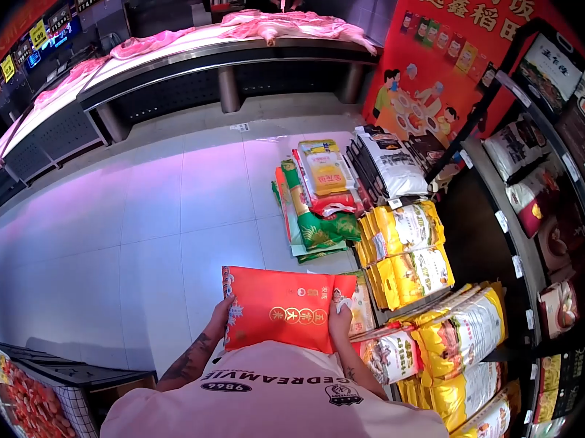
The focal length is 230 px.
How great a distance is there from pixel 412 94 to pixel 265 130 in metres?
1.38

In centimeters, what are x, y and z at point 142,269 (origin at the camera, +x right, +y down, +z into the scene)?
(-111.0, 37.0, 136.9)

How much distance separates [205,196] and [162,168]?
556mm

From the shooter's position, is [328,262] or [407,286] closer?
[407,286]

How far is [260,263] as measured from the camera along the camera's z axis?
149.4 centimetres

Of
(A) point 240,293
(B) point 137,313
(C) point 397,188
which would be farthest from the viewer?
(B) point 137,313

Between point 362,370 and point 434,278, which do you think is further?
point 434,278

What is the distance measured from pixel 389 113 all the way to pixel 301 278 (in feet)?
6.14

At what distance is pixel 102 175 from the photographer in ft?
4.93

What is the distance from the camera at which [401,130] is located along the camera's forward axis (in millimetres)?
1732

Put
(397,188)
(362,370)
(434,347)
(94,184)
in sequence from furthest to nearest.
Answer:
1. (94,184)
2. (397,188)
3. (434,347)
4. (362,370)

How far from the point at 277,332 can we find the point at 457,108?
65.38 inches

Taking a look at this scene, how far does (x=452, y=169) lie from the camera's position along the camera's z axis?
1178 mm

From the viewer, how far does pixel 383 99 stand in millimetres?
1808

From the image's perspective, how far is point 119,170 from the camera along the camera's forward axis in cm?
157.7

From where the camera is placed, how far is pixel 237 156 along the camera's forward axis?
6.122 feet

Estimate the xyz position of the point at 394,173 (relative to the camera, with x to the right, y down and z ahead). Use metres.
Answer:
(0.522, -0.235, 1.046)

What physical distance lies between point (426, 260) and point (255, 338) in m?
1.06

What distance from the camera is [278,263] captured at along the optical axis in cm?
150.3

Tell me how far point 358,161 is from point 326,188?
316mm

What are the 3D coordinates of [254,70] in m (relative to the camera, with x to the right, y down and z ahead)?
(-0.358, -1.428, 1.796)

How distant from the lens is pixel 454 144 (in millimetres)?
867

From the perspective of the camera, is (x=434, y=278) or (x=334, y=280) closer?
(x=334, y=280)
